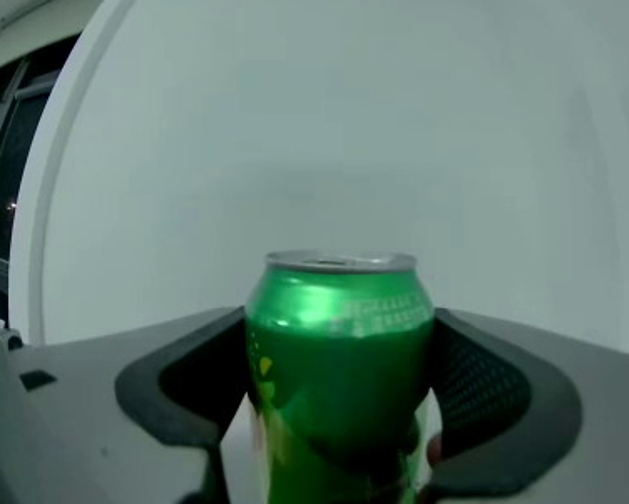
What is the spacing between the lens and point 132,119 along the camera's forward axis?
37.2cm

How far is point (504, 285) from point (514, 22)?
51.0 centimetres

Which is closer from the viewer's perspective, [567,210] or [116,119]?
[567,210]

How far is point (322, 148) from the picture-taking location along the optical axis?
0.35 metres

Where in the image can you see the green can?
[338, 337]

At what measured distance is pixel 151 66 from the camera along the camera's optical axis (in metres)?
0.37

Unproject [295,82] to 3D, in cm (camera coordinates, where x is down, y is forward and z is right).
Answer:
(-27.4, 35.6, -3.8)

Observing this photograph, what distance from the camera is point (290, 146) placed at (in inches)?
13.98

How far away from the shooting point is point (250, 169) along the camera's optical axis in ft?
1.17

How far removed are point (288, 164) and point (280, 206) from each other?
64mm

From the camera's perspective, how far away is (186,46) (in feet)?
1.21

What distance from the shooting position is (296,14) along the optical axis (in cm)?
35.7

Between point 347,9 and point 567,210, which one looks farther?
point 347,9

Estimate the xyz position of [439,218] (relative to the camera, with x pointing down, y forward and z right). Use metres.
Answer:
(-0.044, 0.342, 0.182)

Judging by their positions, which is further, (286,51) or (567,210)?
(286,51)

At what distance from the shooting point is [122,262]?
0.37 m

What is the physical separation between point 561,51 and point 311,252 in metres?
0.52

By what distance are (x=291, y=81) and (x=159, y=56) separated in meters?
0.30
